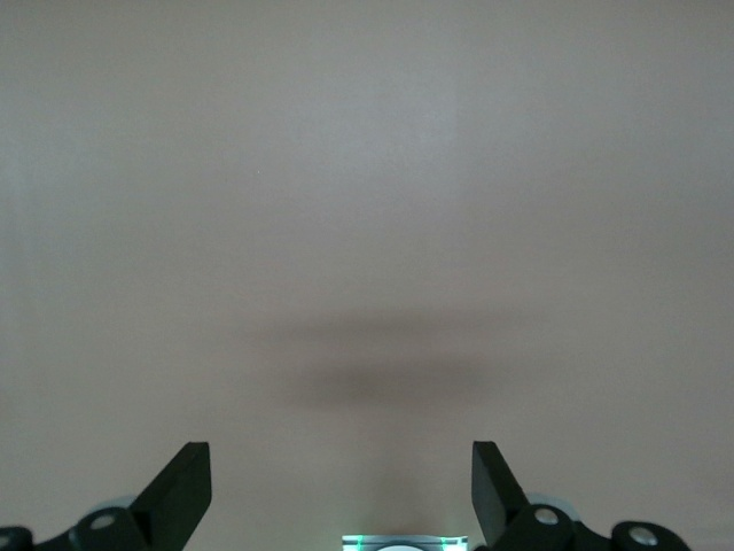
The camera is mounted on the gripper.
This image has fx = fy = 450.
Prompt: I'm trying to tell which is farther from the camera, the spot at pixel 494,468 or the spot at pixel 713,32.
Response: spot at pixel 713,32

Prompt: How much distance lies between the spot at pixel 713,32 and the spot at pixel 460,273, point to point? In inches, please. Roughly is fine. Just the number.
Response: 17

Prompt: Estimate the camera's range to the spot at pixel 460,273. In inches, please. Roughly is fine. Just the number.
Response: 24

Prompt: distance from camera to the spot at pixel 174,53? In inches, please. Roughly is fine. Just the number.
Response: 23

